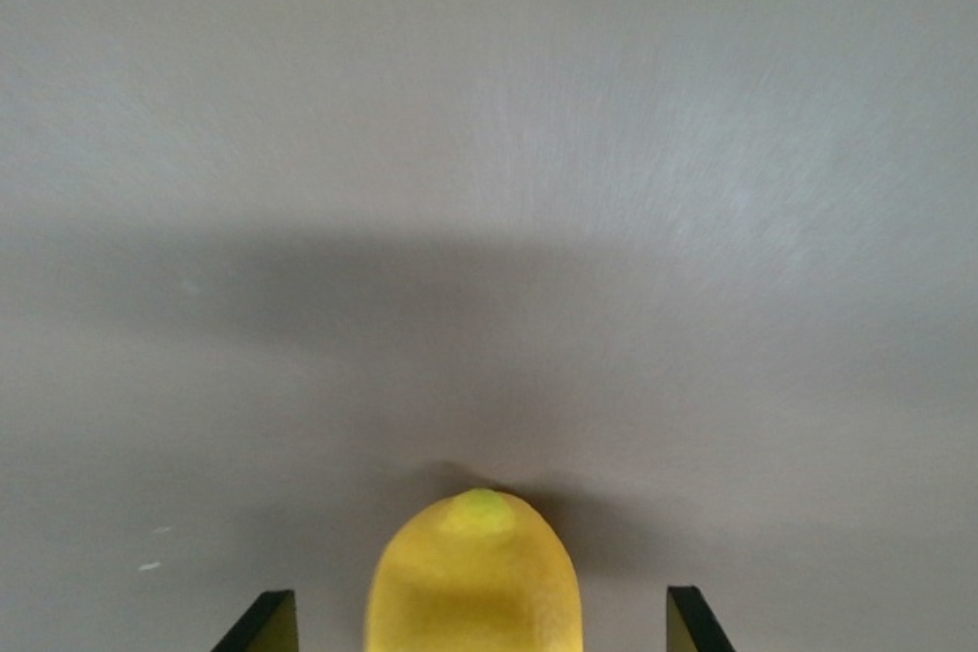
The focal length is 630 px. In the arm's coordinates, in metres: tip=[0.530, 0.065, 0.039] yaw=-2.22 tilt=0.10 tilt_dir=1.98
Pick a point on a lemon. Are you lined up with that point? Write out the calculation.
Lemon: pixel (474, 643)
Spot straight below the gripper: (481, 599)
Gap right in the image ≈ -0.001 m
Gap up in the image ≈ -0.007 m
Image right, in the arm's axes = (cos(yaw), sin(yaw)) = (cos(-2.22), sin(-2.22)) = (-0.605, -0.797)
Image up, in the arm's axes = (-sin(yaw), cos(yaw)) = (0.797, -0.605)
Move = gap right × image right + gap up × image up = -0.001 × (-0.605, -0.797) + (-0.007) × (0.797, -0.605) = (-0.005, 0.005) m
Target = tip + move = (0.530, 0.065) + (-0.005, 0.005) = (0.525, 0.070) m
Distance to move = √((-0.005)² + 0.005²) = 0.007 m
Lined up (within 0.02 m)? 0.007 < 0.02, so yes
